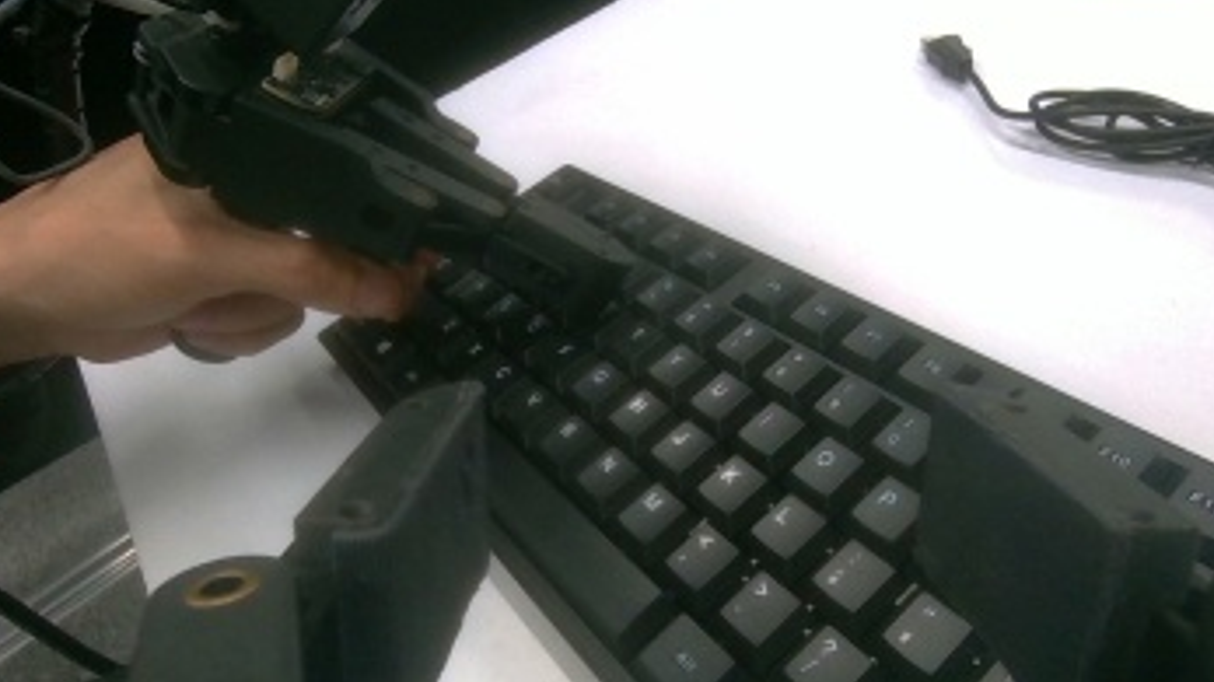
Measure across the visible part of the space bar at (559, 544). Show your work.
True size ≈ 1.6 cm
Opposite edges: (540, 564), (585, 519)
Size in pixels = √((585 − 540)² + (564 − 519)²) = 64 px
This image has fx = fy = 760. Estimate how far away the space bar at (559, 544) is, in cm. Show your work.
Distance = focal length × true size / size in pixels = 760 × 1.6 / 64 = 19.0 cm
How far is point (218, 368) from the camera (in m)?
0.32
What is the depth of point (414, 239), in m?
0.21
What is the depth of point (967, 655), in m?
0.15
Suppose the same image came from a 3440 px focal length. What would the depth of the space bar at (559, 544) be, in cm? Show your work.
Distance = focal length × true size / size in pixels = 3440 × 1.6 / 64 = 86.0 cm
